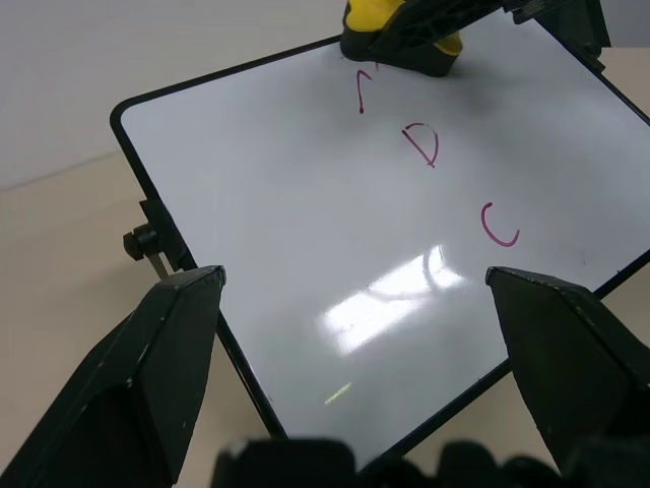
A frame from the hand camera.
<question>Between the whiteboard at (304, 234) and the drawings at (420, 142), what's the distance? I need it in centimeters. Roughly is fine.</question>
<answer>8 cm.</answer>
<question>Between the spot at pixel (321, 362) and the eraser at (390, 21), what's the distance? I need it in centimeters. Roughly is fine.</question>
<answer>18 cm.</answer>
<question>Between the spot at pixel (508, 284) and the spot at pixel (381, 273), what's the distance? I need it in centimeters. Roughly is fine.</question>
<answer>8 cm.</answer>
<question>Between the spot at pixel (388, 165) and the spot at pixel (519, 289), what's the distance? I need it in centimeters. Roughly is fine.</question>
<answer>12 cm.</answer>
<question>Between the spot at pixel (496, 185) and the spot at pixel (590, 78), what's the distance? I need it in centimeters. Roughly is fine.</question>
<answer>12 cm.</answer>
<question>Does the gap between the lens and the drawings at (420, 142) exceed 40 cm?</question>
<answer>No.</answer>
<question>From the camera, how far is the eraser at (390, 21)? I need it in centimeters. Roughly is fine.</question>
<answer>21 cm.</answer>
